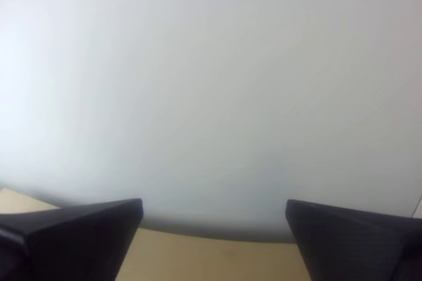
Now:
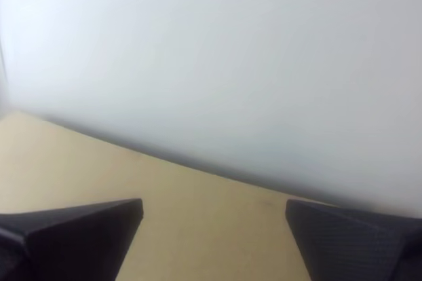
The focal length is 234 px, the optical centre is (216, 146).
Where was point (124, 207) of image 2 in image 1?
on the gripper
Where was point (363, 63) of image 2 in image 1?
[296, 114]
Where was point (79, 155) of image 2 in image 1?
hidden
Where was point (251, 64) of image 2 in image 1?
[197, 137]
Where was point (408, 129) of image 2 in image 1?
[355, 159]
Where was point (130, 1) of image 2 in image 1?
[90, 91]
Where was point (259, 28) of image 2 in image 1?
[198, 105]
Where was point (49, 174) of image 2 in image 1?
hidden
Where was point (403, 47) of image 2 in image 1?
[332, 89]
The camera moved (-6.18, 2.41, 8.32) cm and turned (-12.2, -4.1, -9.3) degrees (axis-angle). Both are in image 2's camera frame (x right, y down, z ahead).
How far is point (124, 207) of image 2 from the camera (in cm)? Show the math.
Match in image 1: it moves with the camera, so can't triangulate
Depth ≈ 8.7 cm
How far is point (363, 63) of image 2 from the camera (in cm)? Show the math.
Match in image 1: (296, 114)
Lens distortion: too large to triangulate
Depth ≈ 36.9 cm
